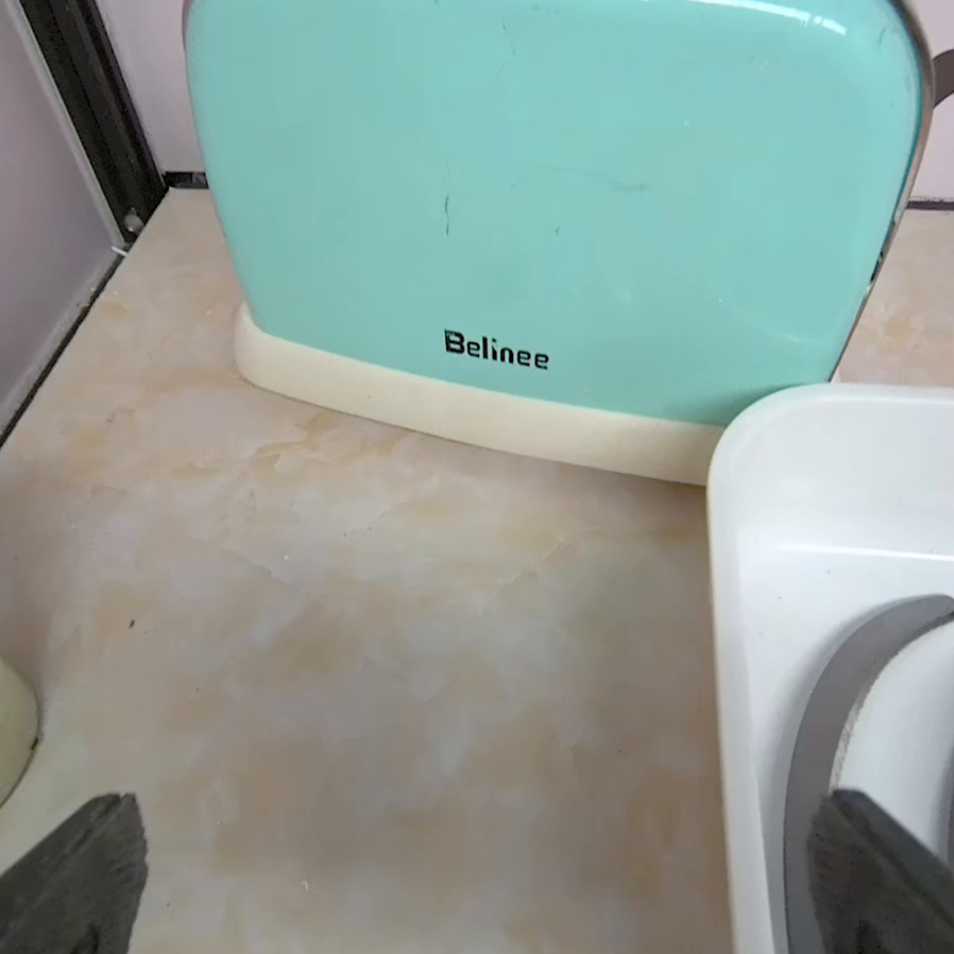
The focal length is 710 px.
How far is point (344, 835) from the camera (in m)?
0.225
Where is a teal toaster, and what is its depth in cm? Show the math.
Location: (561, 121)
Edges: (201, 148), (917, 156)
Apparent span = √((917 − 201)² + (156 − 148)²) = 716 px
True span ≈ 22.9 cm
Distance = focal length × true span ÷ apparent span = 710 × 22.9 ÷ 716 = 22.7 cm
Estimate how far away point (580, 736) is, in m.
0.241
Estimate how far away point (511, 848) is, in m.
0.221
